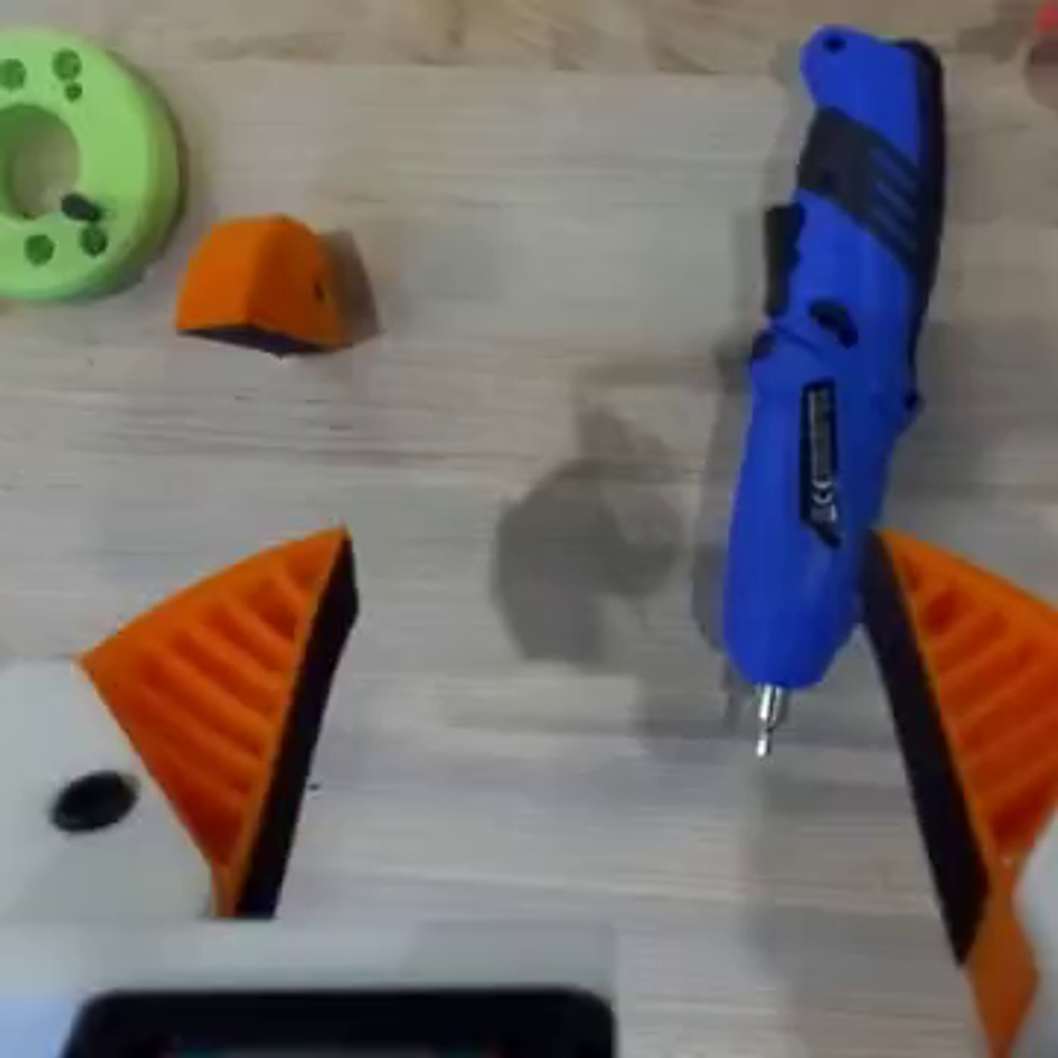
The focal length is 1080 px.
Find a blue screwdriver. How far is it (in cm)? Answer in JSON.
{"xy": [853, 236], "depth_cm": 32.3}
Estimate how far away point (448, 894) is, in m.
0.387
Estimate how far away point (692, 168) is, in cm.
36.1
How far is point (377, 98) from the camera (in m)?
0.365
